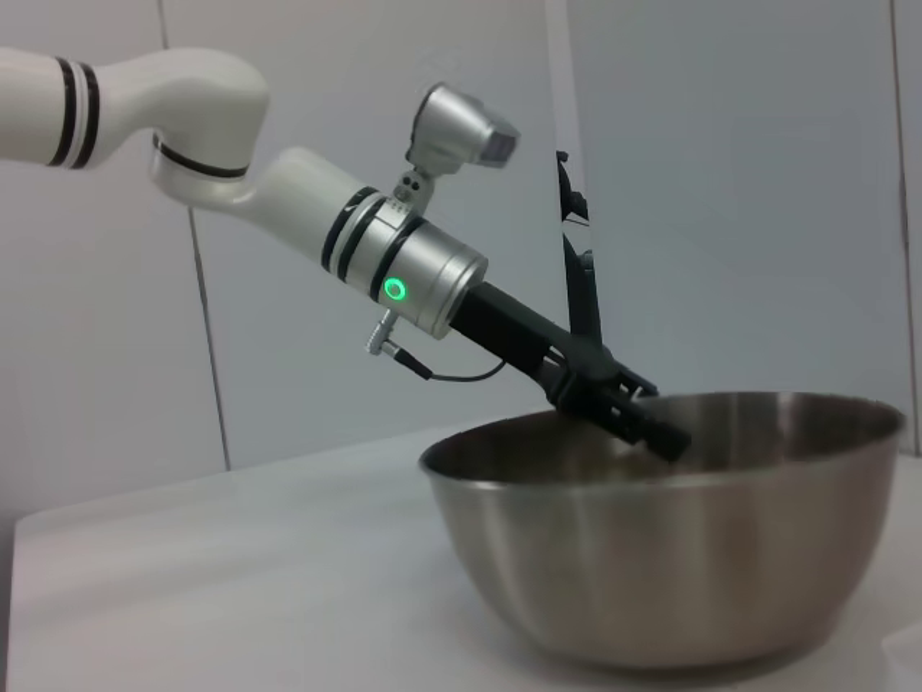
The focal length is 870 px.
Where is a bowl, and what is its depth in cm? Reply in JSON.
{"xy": [677, 535], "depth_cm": 35.1}
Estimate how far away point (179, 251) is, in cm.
82.8
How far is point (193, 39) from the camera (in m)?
0.818
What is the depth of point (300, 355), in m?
0.888
